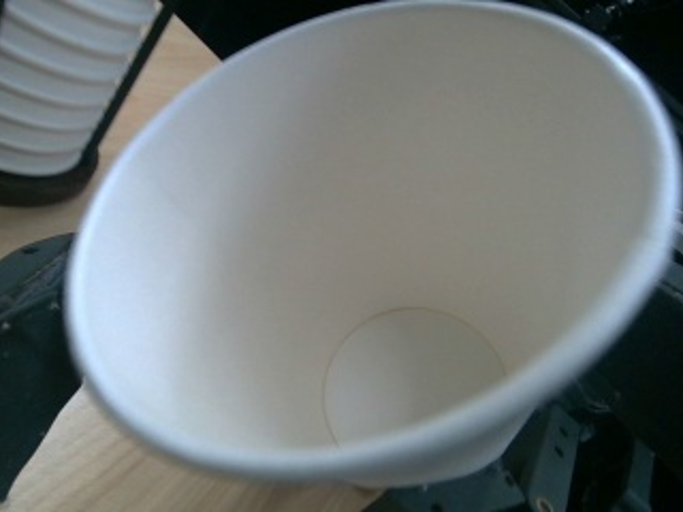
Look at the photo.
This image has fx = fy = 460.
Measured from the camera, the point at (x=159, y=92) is 15 in away.
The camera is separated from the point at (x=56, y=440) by 6 in.
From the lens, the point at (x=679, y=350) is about 3 in away.
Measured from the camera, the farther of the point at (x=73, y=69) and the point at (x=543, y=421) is the point at (x=73, y=69).
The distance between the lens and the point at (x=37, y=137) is 8 in.
